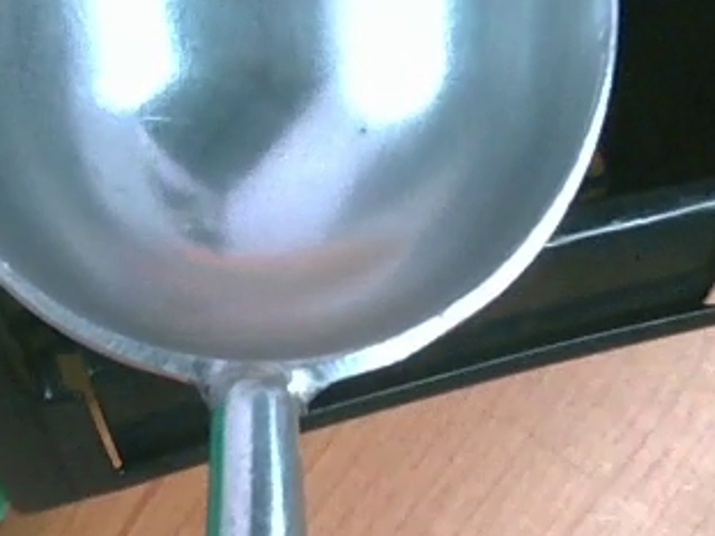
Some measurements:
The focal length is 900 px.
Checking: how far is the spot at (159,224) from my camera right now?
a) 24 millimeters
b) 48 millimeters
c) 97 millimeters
c) 97 millimeters
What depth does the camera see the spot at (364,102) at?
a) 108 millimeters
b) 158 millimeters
a) 108 millimeters
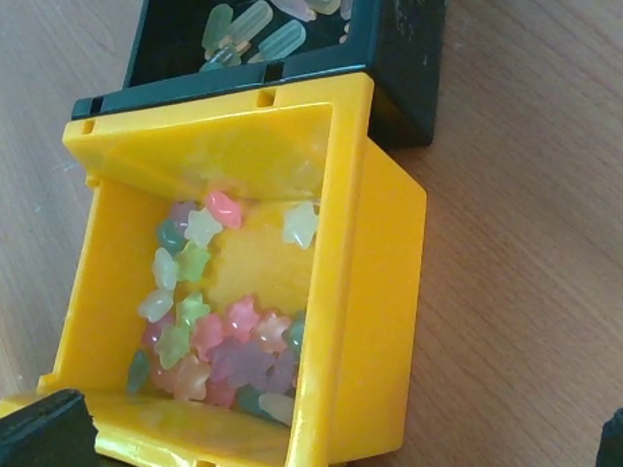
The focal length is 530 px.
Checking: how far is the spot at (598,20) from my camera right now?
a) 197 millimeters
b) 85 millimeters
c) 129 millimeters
a) 197 millimeters
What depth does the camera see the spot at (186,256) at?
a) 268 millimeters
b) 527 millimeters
a) 268 millimeters
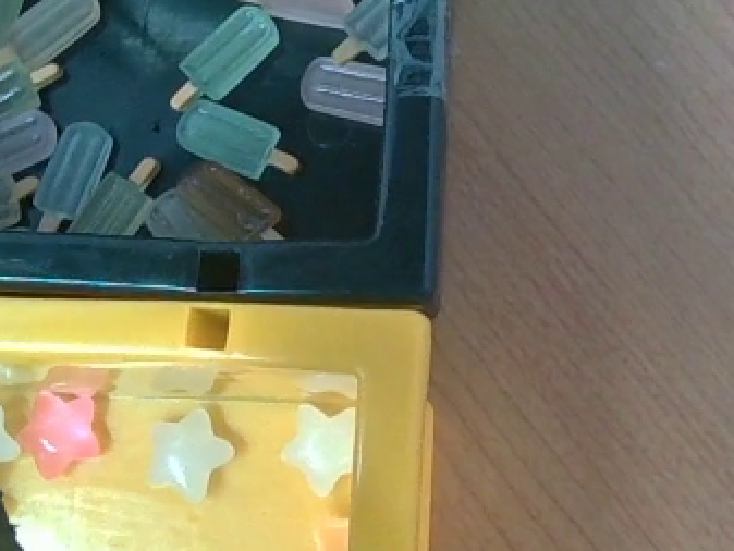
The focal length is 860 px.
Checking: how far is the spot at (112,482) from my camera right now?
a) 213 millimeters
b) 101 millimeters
a) 213 millimeters
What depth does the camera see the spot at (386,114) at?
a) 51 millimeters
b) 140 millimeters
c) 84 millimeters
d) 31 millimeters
b) 140 millimeters
